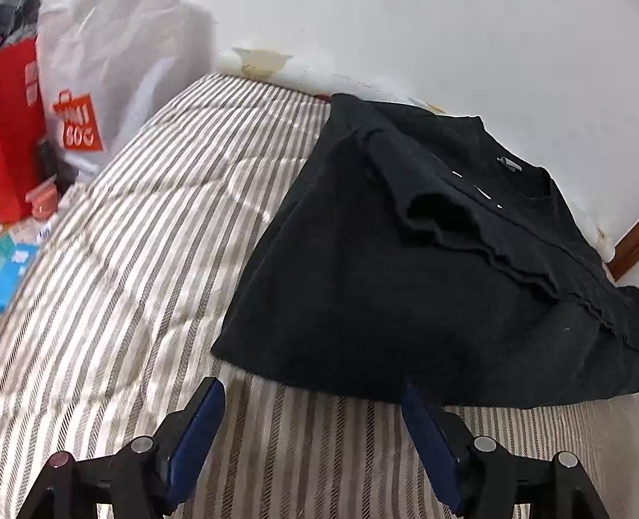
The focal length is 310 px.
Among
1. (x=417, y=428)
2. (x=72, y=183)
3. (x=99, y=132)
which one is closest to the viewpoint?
(x=417, y=428)

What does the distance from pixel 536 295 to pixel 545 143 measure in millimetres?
414

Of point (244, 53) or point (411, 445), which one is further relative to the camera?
point (244, 53)

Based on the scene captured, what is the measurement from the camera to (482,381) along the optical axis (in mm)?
158

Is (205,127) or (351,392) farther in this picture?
(205,127)

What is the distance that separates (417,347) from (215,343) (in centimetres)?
10.3

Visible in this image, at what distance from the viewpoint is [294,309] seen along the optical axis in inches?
5.75

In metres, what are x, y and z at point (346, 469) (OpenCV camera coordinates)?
(0.013, 0.096, 0.119)

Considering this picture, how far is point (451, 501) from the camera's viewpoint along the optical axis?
5.6cm

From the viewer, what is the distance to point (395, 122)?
362mm

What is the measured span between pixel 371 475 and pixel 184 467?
9.6 centimetres

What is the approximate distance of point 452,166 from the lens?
356mm

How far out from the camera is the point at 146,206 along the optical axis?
183 mm

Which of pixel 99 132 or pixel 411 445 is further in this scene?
pixel 99 132

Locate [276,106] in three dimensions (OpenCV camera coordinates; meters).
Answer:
(-0.050, -0.186, 0.339)

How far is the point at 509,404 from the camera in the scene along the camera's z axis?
0.158m

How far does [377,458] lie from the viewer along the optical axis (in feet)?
0.415

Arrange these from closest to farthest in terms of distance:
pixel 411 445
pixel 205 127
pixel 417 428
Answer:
pixel 417 428, pixel 411 445, pixel 205 127

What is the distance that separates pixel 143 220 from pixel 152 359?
0.308 ft

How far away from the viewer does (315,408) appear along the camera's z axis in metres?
0.136

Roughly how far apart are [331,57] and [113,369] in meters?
0.453

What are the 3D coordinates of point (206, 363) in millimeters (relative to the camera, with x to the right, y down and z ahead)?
(-53, 48, 133)

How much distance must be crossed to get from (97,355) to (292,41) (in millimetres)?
450
